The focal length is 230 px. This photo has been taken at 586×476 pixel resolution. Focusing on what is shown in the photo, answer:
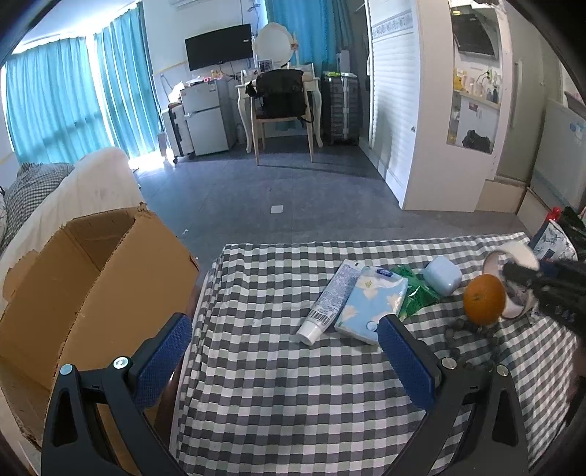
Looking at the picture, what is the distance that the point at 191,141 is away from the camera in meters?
2.04

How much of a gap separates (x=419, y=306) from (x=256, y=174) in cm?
162.3

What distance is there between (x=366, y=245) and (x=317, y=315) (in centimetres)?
12.3

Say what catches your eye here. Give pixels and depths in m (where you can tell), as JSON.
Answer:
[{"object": "checked cloth", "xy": [278, 366], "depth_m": 0.188}, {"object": "teal curtains", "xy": [62, 106]}]

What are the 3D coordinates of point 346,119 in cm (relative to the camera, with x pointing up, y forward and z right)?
(121.7, 178.3, 58.5)

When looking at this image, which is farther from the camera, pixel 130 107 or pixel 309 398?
pixel 130 107

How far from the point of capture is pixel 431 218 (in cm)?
109.3

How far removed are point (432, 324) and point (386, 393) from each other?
91 millimetres

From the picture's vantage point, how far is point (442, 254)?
9.93 inches

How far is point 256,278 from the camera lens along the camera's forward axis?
0.857 ft

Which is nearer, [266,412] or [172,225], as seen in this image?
[266,412]

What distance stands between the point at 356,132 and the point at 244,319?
218.2cm

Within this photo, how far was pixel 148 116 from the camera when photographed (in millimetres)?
2152

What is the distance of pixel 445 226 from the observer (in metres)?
1.03

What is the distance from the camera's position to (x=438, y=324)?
190 mm

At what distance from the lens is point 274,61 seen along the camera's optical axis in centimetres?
164.7

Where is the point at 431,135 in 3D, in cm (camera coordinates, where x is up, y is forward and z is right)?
(56.8, 82.7, 73.4)

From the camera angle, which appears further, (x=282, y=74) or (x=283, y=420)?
(x=282, y=74)
